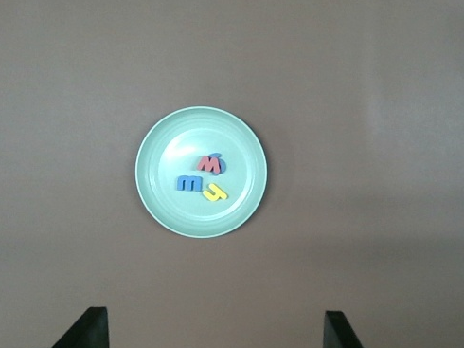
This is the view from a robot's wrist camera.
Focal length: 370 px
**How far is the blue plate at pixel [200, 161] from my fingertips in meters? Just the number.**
0.426

